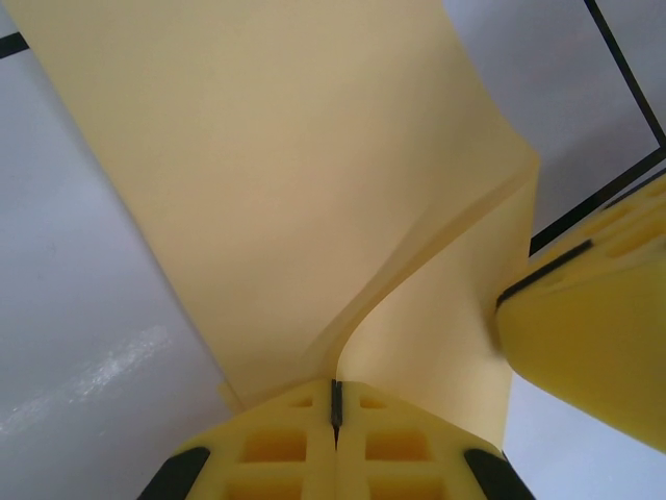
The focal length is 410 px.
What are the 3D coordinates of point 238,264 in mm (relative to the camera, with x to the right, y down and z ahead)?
(-21, 3, 94)

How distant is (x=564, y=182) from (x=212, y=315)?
103mm

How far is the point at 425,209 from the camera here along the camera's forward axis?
106 millimetres

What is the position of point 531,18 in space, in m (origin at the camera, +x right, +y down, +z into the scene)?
(0.059, -0.068, 0.119)

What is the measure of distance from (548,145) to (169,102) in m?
0.103

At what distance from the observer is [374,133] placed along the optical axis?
0.104m

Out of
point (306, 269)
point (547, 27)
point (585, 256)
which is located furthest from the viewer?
point (547, 27)

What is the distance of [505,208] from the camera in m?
0.111

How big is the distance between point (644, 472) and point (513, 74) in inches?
4.73

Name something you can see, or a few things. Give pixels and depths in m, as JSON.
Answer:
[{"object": "sheet", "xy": [281, 177], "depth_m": 0.098}]

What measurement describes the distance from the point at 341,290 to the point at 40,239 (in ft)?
0.216

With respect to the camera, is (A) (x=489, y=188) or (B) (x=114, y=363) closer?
(B) (x=114, y=363)

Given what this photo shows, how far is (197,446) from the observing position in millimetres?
65

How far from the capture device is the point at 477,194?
110mm

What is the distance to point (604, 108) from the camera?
0.405 feet

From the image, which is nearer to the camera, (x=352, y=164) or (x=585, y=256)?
(x=585, y=256)

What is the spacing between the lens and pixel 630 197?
90 mm

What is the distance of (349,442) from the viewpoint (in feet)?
0.217
